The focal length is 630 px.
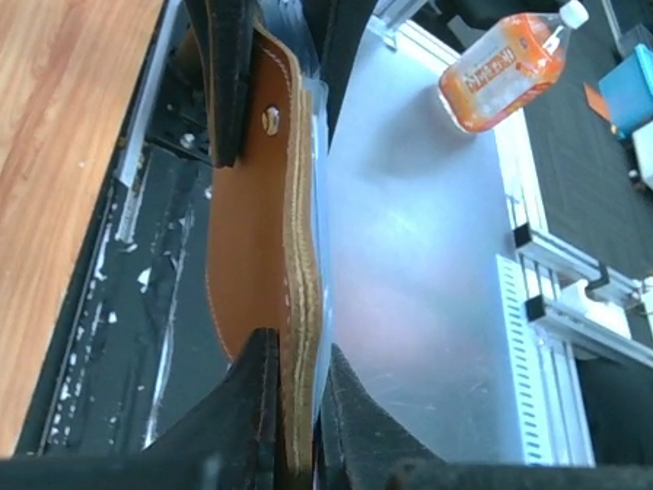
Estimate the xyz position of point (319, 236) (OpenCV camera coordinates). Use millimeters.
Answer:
(-1, -1, 116)

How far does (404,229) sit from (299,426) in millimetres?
612

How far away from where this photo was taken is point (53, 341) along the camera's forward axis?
1.349 feet

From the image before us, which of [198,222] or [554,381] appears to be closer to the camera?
[198,222]

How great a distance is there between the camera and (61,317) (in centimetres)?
42.3

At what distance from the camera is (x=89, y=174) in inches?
19.11

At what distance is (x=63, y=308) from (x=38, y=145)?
132 mm

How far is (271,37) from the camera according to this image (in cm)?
12.9

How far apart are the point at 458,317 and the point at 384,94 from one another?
0.30 meters

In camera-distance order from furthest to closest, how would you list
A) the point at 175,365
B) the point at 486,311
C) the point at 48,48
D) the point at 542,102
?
1. the point at 542,102
2. the point at 486,311
3. the point at 48,48
4. the point at 175,365

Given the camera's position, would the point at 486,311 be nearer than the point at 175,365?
No

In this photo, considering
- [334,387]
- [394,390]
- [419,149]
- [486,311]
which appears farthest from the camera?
[419,149]

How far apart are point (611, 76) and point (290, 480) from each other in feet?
15.11

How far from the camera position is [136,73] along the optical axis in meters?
0.56

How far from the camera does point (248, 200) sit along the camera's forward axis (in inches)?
5.46

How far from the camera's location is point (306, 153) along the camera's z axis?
120 millimetres

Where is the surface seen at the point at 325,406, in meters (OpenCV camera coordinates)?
(0.000, 0.025, 0.096)

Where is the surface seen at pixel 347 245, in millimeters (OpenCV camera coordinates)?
(20, 1, 633)

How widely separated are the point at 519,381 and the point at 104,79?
53.0cm

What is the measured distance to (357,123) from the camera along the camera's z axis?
74.4cm

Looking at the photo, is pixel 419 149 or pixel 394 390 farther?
pixel 419 149

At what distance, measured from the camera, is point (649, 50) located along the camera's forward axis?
4036 millimetres

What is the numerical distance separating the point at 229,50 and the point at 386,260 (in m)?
0.54
